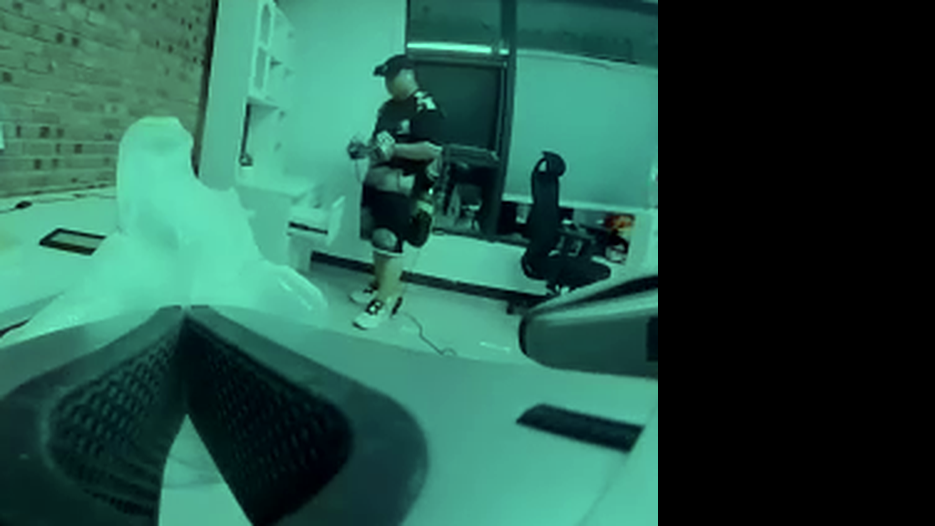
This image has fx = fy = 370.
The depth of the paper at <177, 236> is 0.11 m.
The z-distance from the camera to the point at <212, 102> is 1.93 m.
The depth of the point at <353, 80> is 2.99 m.
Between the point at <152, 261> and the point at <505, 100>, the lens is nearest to the point at <152, 261>.
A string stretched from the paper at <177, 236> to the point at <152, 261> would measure 0.01 m.
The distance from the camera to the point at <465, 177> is 3.40 m.
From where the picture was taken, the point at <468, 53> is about 3.12 m away.
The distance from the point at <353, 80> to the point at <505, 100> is 1.34 m.
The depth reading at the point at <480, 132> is 3.31 m.
